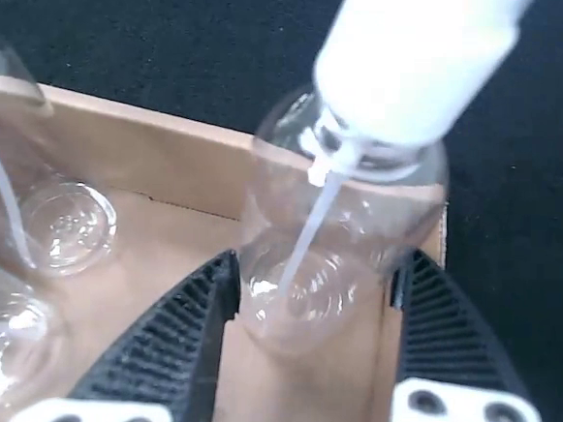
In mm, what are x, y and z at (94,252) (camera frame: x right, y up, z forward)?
(-71, -16, 169)

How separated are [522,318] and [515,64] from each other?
0.431ft

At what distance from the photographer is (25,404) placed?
14.6 cm

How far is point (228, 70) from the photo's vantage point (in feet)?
0.67

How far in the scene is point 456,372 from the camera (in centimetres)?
8.5

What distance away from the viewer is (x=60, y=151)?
0.16 meters

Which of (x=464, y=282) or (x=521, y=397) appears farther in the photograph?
(x=464, y=282)

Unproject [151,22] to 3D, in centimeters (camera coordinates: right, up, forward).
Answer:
(-6.3, 9.1, 21.4)

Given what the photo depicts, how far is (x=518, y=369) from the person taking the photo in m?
0.16

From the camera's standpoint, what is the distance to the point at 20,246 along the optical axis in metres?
0.17

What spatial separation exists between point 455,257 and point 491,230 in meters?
0.02

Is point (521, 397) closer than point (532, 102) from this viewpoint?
Yes

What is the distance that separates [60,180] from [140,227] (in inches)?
1.41

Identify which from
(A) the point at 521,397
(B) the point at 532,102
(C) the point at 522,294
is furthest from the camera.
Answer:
(B) the point at 532,102

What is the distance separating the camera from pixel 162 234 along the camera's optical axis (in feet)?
0.57

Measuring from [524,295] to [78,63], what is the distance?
215 mm

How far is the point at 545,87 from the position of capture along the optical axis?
217 millimetres
